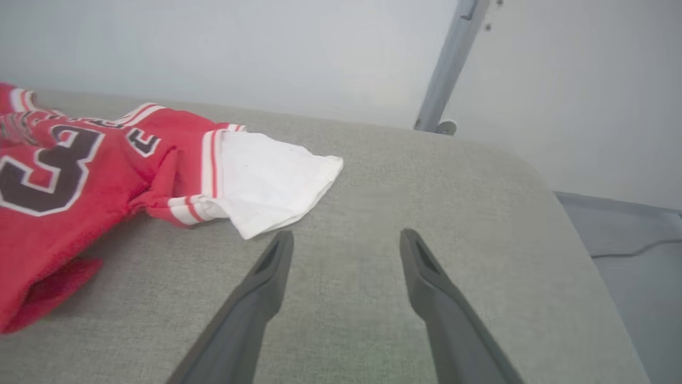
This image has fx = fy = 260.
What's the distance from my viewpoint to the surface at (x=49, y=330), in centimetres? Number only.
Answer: 16.1
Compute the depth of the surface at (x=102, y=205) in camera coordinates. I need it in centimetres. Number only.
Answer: 17.7
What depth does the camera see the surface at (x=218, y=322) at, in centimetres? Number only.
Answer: 6.5
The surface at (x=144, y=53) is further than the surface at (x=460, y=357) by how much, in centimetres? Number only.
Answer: 39.1
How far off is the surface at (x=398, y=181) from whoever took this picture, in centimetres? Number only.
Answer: 29.5
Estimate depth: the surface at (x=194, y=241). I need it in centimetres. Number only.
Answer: 21.1
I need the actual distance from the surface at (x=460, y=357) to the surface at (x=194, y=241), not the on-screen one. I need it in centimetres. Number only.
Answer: 20.9
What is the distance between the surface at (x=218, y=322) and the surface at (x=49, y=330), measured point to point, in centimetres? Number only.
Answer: 19.4
